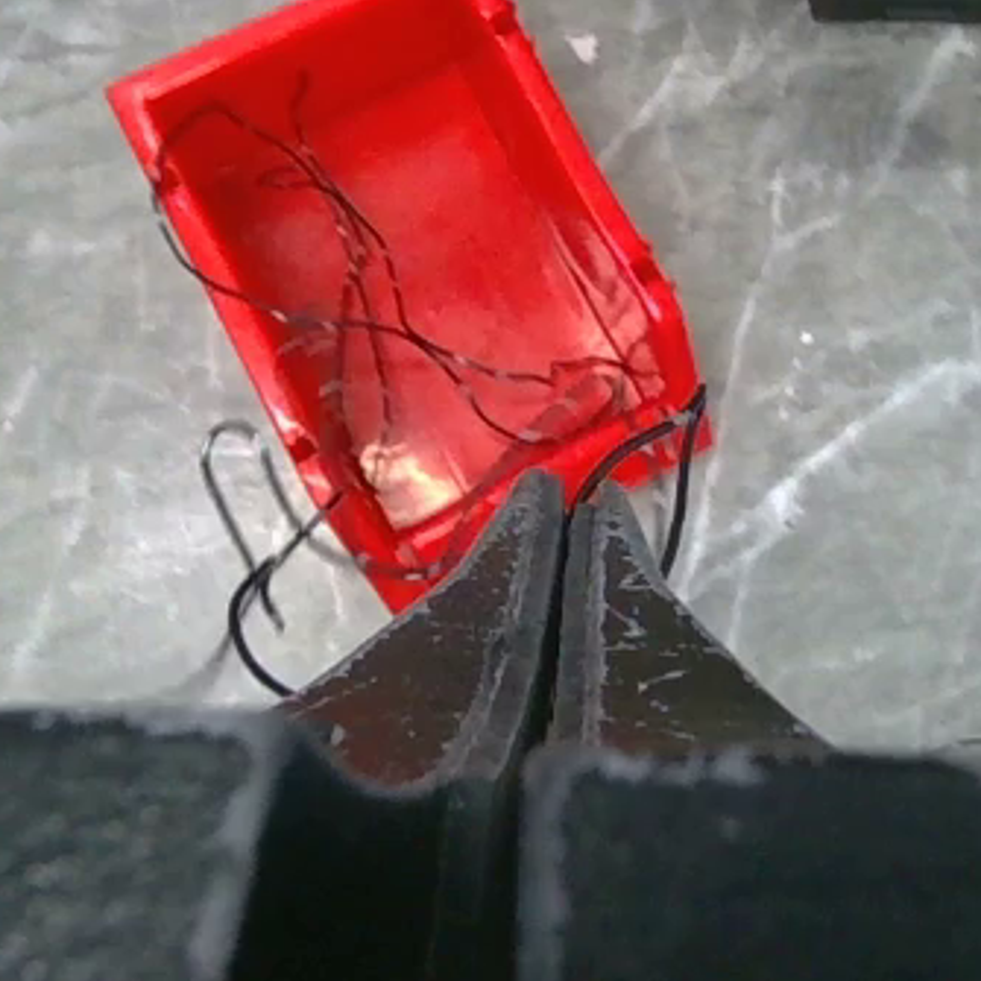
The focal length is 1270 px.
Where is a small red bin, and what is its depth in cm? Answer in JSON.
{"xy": [373, 98], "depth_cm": 45.0}
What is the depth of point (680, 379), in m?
0.396
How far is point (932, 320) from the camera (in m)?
0.472
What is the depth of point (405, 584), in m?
0.396
